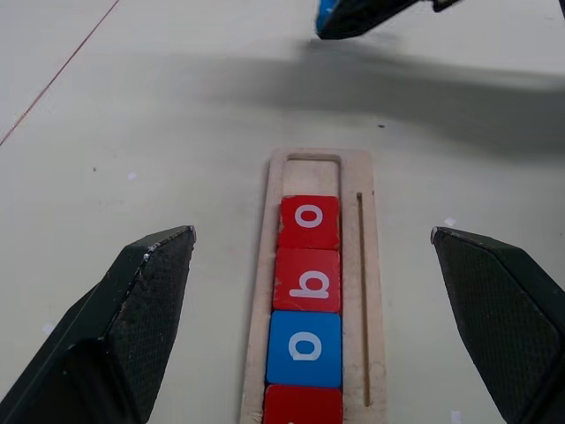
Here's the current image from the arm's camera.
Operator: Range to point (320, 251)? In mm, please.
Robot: 172
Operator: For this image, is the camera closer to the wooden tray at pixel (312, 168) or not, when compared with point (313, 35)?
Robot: yes
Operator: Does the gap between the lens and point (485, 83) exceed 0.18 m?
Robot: yes
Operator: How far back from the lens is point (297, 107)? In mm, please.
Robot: 236
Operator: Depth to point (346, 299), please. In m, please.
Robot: 0.163
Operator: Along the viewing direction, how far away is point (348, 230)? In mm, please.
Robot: 183
